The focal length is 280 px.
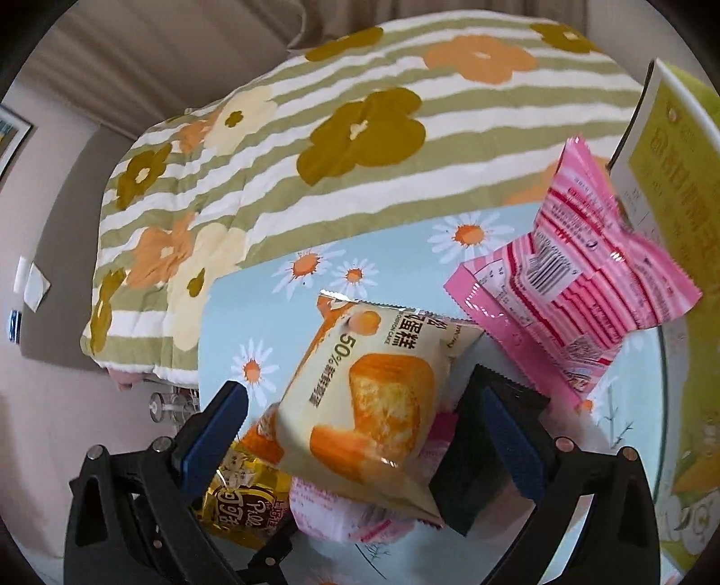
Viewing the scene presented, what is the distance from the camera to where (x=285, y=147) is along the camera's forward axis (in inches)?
21.18

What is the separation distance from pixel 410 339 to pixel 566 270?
0.080 meters

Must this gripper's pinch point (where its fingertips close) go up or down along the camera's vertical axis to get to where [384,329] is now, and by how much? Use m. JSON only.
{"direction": "up", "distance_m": 0.026}

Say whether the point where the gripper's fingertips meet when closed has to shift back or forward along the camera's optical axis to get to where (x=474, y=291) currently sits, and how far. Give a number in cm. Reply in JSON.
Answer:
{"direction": "forward", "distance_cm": 3.2}

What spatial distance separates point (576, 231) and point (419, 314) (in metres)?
0.090

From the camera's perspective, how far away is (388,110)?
1.524ft

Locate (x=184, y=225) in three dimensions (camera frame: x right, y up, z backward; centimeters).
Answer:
(-47.9, 22.2, -60.8)

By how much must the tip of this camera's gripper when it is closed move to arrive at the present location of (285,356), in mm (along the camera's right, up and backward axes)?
(-61, -2, -77)

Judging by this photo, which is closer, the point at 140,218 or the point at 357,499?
the point at 357,499

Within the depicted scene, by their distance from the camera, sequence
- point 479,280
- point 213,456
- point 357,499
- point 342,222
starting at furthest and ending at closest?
point 342,222
point 479,280
point 357,499
point 213,456

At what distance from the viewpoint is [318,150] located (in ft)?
1.619

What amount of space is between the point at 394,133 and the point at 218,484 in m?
0.567

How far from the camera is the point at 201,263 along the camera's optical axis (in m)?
0.525

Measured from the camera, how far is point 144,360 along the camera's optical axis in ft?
1.692

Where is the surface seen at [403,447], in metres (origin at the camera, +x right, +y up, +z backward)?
(0.016, -0.055, -0.097)

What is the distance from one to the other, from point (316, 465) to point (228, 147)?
840mm

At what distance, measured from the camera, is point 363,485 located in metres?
0.097

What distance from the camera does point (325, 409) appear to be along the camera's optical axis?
110 millimetres

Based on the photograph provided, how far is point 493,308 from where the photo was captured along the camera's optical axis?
0.500 ft

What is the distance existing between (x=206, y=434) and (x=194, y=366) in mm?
495

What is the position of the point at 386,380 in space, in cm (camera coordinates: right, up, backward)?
(1.0, -3.1, -11.4)

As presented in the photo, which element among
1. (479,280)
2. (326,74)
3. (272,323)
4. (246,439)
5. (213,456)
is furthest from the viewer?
(326,74)

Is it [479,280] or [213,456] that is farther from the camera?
[479,280]

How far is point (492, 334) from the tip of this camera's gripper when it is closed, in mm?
85

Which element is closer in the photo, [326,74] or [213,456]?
[213,456]

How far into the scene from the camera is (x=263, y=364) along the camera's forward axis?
212 millimetres

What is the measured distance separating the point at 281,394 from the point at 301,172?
1.455ft
